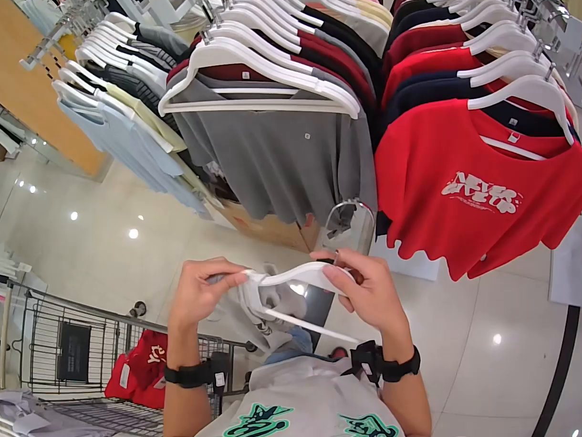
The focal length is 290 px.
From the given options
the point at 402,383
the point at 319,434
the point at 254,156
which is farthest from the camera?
the point at 254,156

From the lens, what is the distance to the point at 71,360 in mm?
825

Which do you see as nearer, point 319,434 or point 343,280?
point 319,434

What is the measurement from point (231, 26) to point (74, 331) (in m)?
1.20

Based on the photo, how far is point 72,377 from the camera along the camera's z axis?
0.80 m

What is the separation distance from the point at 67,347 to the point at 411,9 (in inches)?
60.06

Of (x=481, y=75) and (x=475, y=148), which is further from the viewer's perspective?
(x=475, y=148)

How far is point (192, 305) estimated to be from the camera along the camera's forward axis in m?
0.38

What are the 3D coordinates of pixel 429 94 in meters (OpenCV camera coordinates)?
(0.209, -0.173, 0.364)

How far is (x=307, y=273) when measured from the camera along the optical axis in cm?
37.9

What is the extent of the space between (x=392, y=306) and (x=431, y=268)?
1.12 meters

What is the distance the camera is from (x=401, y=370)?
358 millimetres

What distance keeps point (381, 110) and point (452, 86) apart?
0.18 m

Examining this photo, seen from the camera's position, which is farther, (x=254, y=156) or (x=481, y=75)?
(x=254, y=156)

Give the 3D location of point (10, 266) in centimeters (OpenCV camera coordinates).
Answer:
(-200.2, 39.2, 136.9)

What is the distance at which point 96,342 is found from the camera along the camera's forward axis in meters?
0.97

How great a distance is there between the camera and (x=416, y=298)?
4.436ft

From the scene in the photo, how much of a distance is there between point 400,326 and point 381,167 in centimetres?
28.8

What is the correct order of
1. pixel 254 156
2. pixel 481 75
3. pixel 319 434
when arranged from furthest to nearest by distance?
pixel 254 156 > pixel 481 75 > pixel 319 434

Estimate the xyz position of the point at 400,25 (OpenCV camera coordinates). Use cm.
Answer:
(24.0, -37.5, 46.7)

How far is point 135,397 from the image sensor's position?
92.9cm

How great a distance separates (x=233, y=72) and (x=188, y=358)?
477mm

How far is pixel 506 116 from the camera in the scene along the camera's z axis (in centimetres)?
34.8
